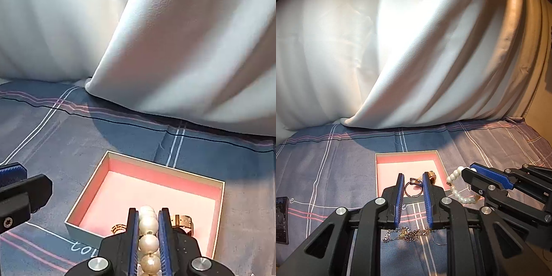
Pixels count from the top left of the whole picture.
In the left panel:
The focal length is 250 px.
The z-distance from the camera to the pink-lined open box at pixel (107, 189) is four hundred twenty millimetres.
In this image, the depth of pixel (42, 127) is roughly five hundred forty-nine millimetres.
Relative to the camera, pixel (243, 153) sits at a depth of four hundred eighty millimetres.
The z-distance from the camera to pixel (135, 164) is four hundred seventeen millimetres.
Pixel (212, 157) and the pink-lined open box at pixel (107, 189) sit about two hundred thirteen millimetres from each other.
